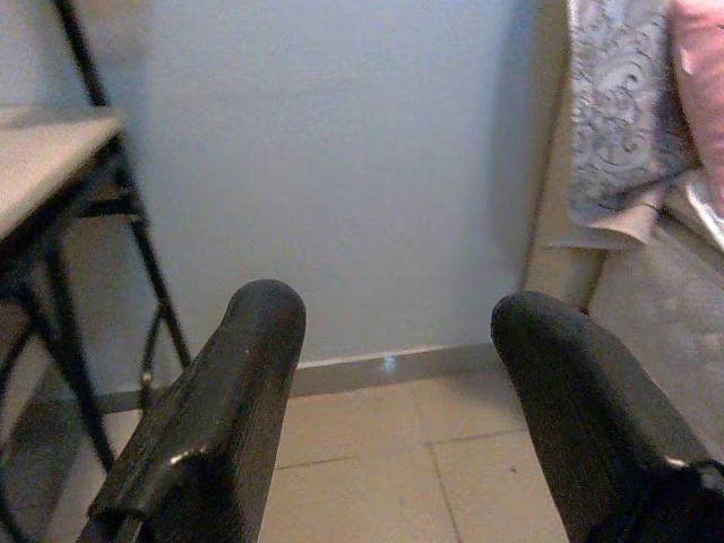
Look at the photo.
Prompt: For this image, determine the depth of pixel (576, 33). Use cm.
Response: approx. 56.9 cm

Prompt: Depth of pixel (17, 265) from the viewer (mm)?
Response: approx. 435 mm

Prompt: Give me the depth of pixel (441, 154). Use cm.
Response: approx. 80.1 cm

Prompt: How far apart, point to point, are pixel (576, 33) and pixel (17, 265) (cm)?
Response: approx. 67.5 cm

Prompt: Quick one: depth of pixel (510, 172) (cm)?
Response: approx. 84.1 cm

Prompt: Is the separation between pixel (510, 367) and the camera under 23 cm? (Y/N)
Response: Y

